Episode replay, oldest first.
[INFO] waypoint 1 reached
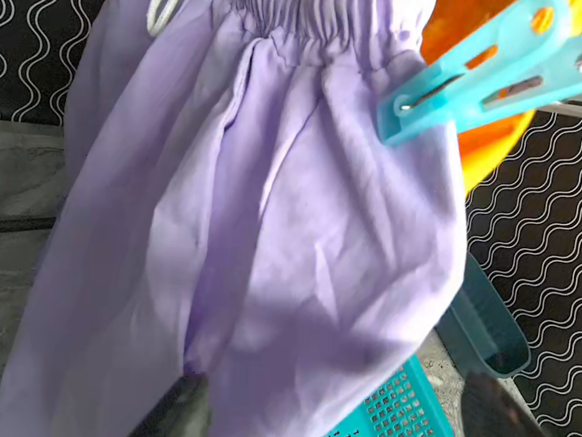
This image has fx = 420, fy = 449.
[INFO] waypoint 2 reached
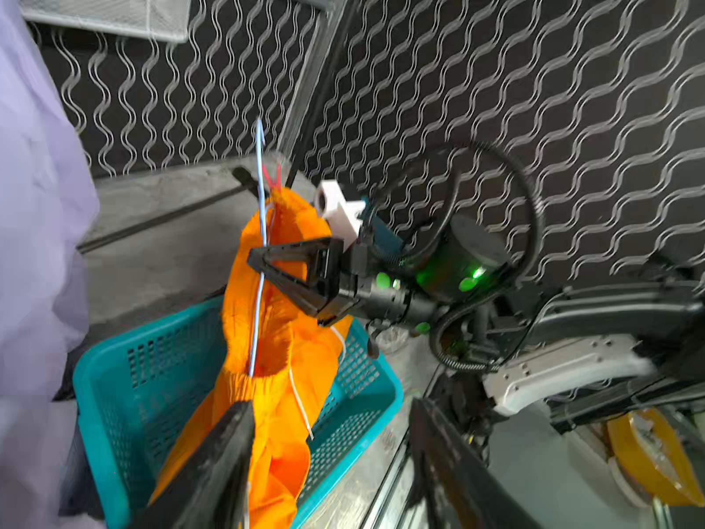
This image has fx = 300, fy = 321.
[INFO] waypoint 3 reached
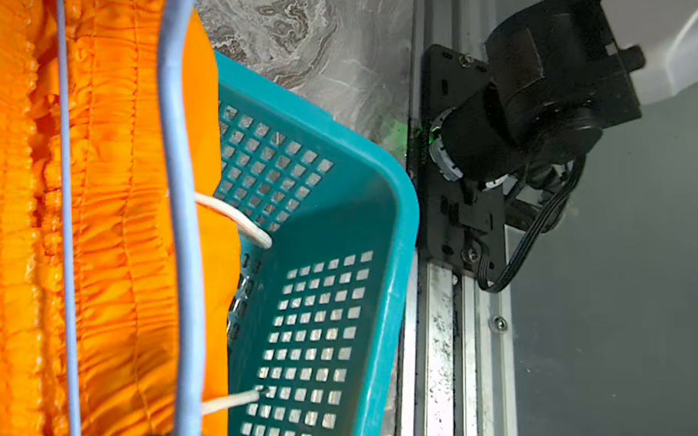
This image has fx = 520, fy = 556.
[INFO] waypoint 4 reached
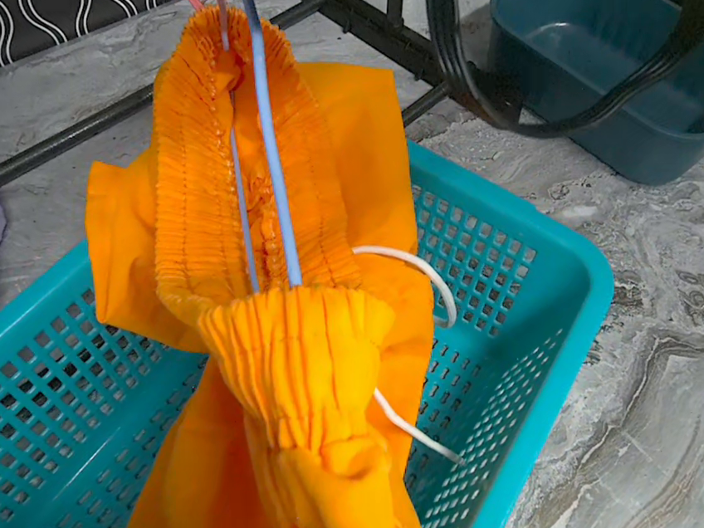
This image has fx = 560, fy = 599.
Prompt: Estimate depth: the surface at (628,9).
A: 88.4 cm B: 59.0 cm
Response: B

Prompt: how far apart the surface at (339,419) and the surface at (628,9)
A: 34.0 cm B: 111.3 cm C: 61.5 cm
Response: C

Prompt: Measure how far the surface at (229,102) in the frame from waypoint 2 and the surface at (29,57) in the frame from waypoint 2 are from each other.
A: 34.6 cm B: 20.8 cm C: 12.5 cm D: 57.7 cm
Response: D

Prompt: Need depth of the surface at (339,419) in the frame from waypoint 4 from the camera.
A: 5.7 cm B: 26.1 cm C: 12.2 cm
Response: C

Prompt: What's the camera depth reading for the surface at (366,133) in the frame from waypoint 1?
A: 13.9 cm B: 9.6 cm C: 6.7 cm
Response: A

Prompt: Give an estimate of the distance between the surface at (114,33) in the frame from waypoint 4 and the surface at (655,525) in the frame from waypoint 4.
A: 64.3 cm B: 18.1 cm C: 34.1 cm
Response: A

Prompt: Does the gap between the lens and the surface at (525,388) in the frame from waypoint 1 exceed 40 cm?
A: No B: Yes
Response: B

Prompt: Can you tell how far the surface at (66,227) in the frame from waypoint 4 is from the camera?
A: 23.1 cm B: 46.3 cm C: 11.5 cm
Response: B

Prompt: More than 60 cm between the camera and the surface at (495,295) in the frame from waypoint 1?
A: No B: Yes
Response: B

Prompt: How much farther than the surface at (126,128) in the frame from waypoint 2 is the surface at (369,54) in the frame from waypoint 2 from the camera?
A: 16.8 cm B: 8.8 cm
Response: A

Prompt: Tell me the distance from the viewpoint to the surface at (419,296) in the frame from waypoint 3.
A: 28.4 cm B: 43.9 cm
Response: B

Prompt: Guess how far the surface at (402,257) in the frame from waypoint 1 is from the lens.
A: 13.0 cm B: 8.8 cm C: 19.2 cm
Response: A

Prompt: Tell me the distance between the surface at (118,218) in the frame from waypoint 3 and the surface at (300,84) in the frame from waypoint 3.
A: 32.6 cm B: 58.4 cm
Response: A

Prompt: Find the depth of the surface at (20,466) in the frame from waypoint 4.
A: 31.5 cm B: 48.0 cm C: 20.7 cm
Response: A

